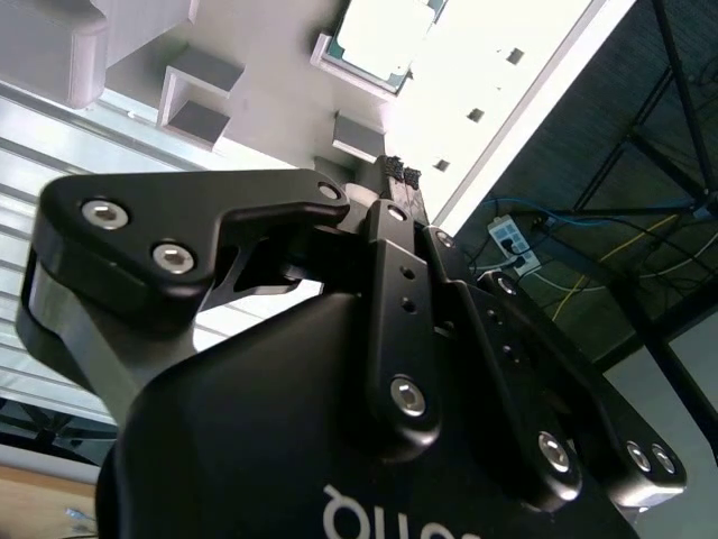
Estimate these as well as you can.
- point (x=633, y=475) to point (x=657, y=99) straight line (mm): 1253
- Distance (point (x=508, y=421), the cpu at (x=385, y=35)) (mm): 219
- the cpu at (x=385, y=35) camera distance (mm): 236
- point (x=347, y=133) range from camera (mm): 265
- distance from camera to point (x=116, y=281) (mm): 70
- point (x=633, y=475) depth estimate (mm): 87
